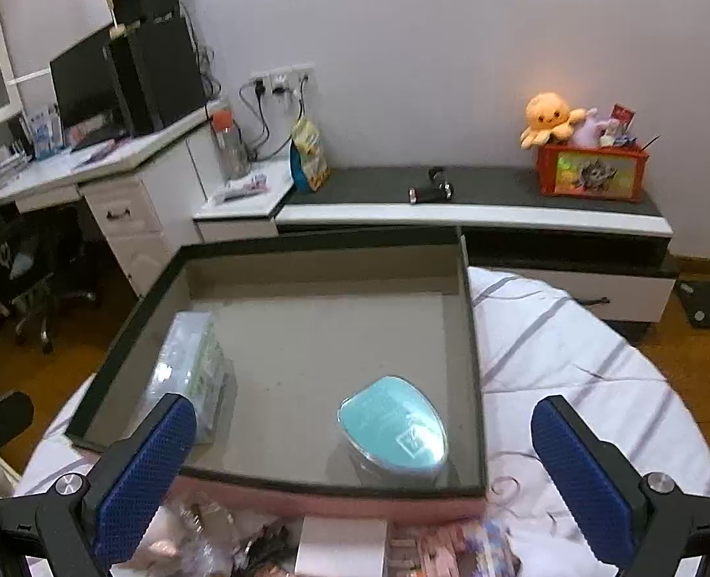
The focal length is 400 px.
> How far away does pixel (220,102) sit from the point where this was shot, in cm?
130.9cm or so.
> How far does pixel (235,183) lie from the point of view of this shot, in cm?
Estimated at 136.6cm.
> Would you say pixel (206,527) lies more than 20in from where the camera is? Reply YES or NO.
NO
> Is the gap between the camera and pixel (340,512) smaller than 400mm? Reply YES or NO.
YES
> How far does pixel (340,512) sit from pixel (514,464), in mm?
Roughly 112mm.
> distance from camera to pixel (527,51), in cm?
It's 99.8cm away.
